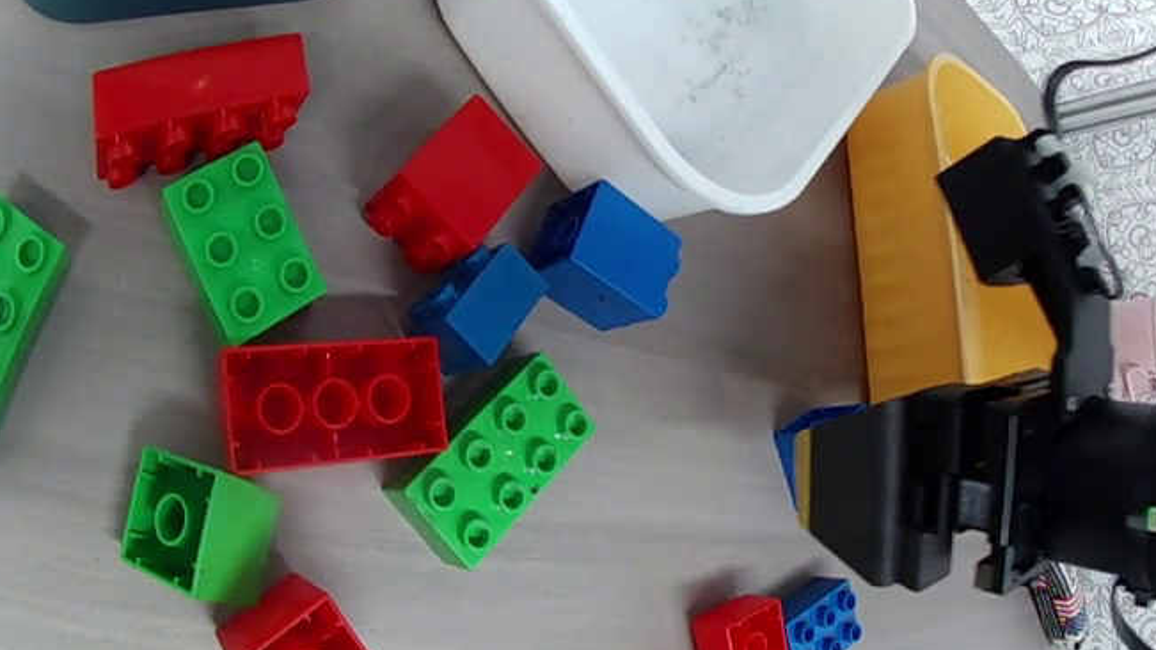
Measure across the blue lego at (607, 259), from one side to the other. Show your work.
Real span ≈ 4.1 cm
Edges: (570, 309), (644, 211)
Span in pixels = √((644 - 570)² + (309 - 211)²) = 123 px
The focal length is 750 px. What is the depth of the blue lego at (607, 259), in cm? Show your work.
Depth = focal length × real span / span in pixels = 750 × 4.1 / 123 = 25.0 cm
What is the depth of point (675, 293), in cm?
30.0
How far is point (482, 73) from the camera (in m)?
0.233
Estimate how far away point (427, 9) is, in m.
0.227
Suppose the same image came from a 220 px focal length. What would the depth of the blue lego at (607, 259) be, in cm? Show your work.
Depth = focal length × real span / span in pixels = 220 × 4.1 / 123 = 7.3 cm
